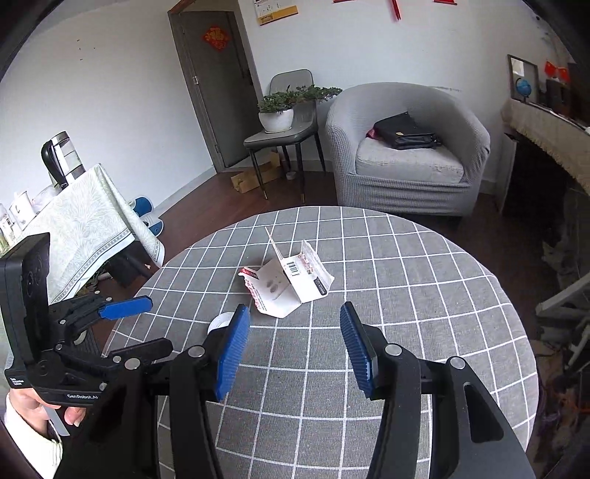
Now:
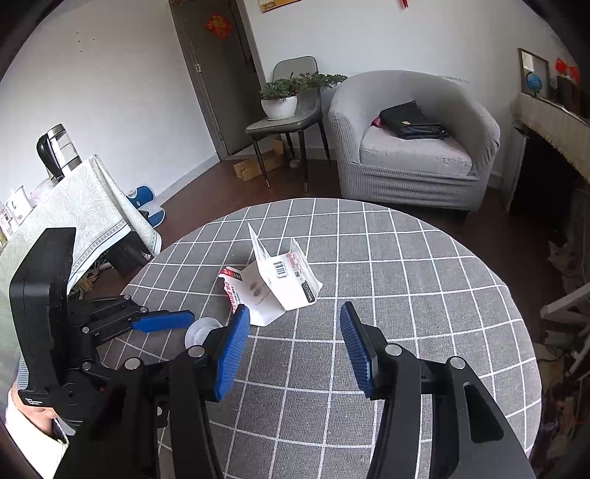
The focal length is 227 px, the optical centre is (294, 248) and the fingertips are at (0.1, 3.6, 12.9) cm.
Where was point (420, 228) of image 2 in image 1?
[415, 230]
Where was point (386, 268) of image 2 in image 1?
[387, 264]
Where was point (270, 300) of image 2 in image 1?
[286, 295]
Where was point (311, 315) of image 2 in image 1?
[324, 306]
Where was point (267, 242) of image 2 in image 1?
[279, 245]
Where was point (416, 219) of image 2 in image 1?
[412, 223]
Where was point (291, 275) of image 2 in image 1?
[304, 273]
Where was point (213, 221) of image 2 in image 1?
[224, 228]
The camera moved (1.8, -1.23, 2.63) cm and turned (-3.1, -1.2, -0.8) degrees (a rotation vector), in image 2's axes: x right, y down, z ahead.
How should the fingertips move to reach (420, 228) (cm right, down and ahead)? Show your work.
Same point in image 1: (415, 230)
Lens distortion: too large to triangulate
Depth by eye: about 22.6 cm
Right of the camera: about 14.1 cm
Down from the camera: about -2.2 cm
From the fingertips = (right, down, depth) - fingertips = (14.1, -2.2, 22.6) - (0.1, 3.6, 12.9) = (14.0, -5.8, 9.7) cm
Would closing now pinch that exact spot? no
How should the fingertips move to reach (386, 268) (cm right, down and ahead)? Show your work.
Same point in image 1: (387, 264)
Lens distortion: small
Corrected for the turn = (387, 264) rotated by (3.1, 1.2, 0.8) degrees = (392, 253)
Parallax in y = 253 - 268 = -15 px
Pixels from centre = 253 - 248 = 5 px
Depth = (focal length * move down - pixels from centre * move ahead) / parallax = (227 * (-1.23) - 5 * 2.63) / (-15) = (-279.21 - 13.15) / (-15) = -292.36 / (-15) = 19.5 cm
Right of the camera: about 8.4 cm
Down from the camera: about 1.8 cm
From the fingertips = (right, down, depth) - fingertips = (8.4, 1.8, 19.5) - (0.1, 3.6, 12.9) = (8.3, -1.8, 6.6) cm
Would closing now pinch that exact spot? no
